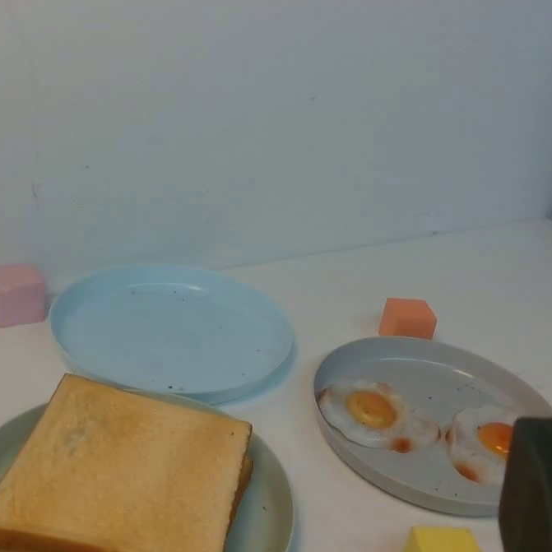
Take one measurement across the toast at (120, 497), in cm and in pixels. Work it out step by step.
Physical size ≈ 11.4 cm
Endpoints: (9, 468), (229, 527)
Size in the image = √((229 − 9)² + (527 − 468)²) = 228 px
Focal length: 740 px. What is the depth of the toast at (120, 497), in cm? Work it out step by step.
Distance = focal length × physical size / size in the image = 740 × 11.4 / 228 = 37.0 cm
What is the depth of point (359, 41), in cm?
65.7
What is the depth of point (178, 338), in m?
0.588
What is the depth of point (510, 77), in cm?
78.2
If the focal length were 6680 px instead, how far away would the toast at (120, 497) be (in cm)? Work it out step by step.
Distance = focal length × physical size / size in the image = 6680 × 11.4 / 228 = 334.0 cm
